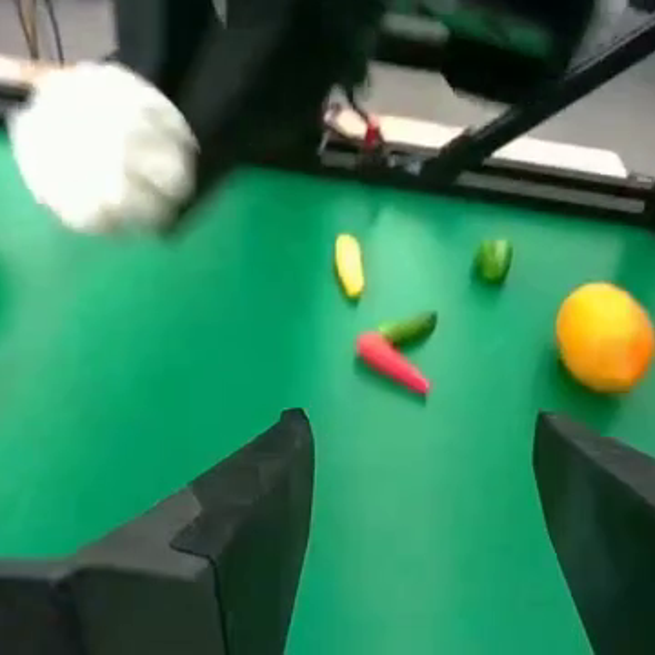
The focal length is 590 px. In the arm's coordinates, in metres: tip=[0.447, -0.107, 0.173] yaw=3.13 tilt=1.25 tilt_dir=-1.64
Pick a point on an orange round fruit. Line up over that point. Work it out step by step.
Orange round fruit: at (604, 326)
Where the gripper would land: below the picture
Gap right in the picture ≈ 0.148 m
Gap up in the picture ≈ 0.204 m
Picture right, in the arm's axes = (cos(yaw), sin(yaw)) = (cos(3.13), sin(3.13)) = (-1.000, 0.012)
Picture up, in the arm's axes = (-sin(yaw), cos(yaw)) = (-0.012, -1.000)
Move = gap right × picture right + gap up × picture up = 0.148 × (-1.000, 0.012) + 0.204 × (-0.012, -1.000) = (-0.150, -0.202) m
Target = tip + move = (0.447, -0.107) + (-0.150, -0.202) = (0.297, -0.309) m
Distance to move = √((-0.150)² + (-0.202)²) = 0.252 m
Lined up before the move (within 0.02 m)? 0.252 ≥ 0.02, so no
